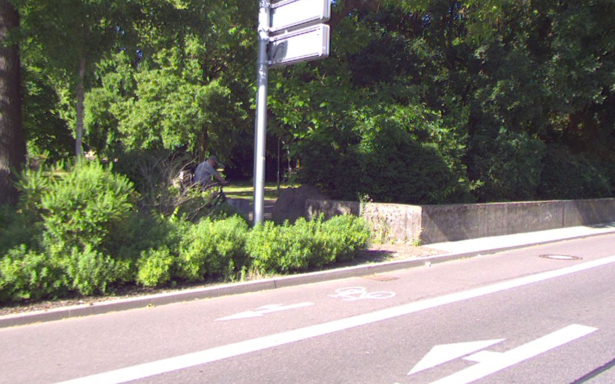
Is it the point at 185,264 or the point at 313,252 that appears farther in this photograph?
the point at 313,252

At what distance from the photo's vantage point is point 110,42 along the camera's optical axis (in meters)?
9.69

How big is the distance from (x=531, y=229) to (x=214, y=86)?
559 inches

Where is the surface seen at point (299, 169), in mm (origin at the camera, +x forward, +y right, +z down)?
(14238, -217, -515)

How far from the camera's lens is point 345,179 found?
551 inches

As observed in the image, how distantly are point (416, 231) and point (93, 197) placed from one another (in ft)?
24.4

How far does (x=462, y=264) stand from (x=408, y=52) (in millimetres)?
14085

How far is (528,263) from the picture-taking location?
35.4ft

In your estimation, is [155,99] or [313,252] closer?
[313,252]

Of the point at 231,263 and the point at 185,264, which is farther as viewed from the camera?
the point at 231,263

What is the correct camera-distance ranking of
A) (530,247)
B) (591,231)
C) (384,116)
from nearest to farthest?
(530,247), (384,116), (591,231)

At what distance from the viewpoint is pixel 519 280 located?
357 inches

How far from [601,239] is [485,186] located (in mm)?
3606

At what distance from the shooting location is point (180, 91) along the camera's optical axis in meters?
26.3

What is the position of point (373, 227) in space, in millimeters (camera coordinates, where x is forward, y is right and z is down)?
(10589, 1136, 595)

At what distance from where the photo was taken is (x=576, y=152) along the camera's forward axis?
21.6m

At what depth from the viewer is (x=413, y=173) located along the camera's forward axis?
551 inches

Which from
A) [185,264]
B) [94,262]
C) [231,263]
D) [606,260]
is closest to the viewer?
[94,262]

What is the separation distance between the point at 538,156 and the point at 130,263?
15314mm

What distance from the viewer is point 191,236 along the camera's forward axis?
303 inches

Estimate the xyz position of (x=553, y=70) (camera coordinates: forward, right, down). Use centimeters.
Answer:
(1878, 744, -362)

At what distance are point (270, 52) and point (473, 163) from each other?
1042 centimetres

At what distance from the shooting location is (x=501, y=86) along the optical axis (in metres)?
19.1
